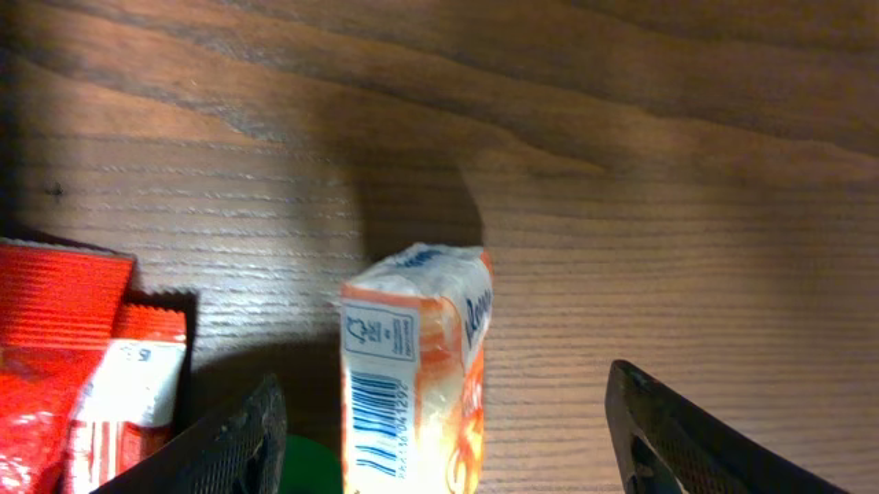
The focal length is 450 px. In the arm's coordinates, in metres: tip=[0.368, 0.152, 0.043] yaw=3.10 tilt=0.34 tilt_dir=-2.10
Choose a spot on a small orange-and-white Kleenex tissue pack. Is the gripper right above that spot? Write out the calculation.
Small orange-and-white Kleenex tissue pack: at (416, 302)
Where the gripper would land: (434, 408)
Error right in the image ≈ -0.004 m
Error up in the image ≈ 0.023 m
Image right, in the arm's axes = (cos(yaw), sin(yaw)) = (cos(3.10), sin(3.10)) = (-0.999, 0.042)
Image up, in the arm's axes = (-sin(yaw), cos(yaw)) = (-0.042, -0.999)
Move = error right × image right + error up × image up = -0.004 × (-0.999, 0.042) + 0.023 × (-0.042, -0.999) = (0.003, -0.023) m
Target = tip + move = (0.368, 0.152) + (0.003, -0.023) = (0.371, 0.129) m
Distance to move = √(0.003² + (-0.023)²) = 0.023 m
Lined up (within 0.02 m)? 0.023 ≥ 0.02, so no
